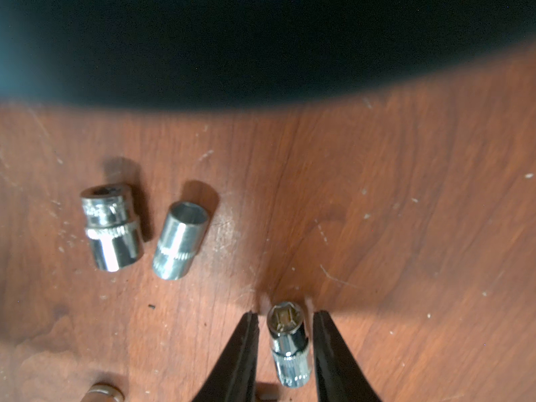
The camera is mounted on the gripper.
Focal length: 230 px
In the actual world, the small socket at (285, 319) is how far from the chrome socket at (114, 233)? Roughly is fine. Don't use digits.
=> seven centimetres
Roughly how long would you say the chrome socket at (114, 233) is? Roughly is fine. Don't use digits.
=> three centimetres
